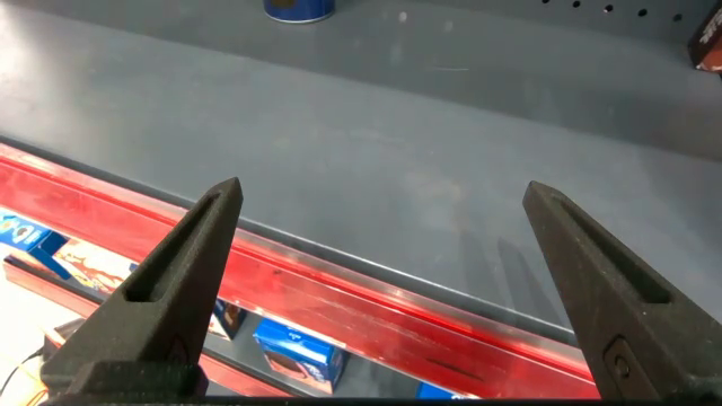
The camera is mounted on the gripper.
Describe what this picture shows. A gripper with two dark fingers reaches over a mostly empty grey shelf with a red front edge, with several boxes visible on a lower level.
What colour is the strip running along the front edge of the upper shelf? Red
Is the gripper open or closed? The gripper is open.
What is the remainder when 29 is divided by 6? The remainder is 5.
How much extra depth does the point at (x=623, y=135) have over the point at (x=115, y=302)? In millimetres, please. 141
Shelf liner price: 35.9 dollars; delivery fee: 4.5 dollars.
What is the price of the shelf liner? 35.9 dollars
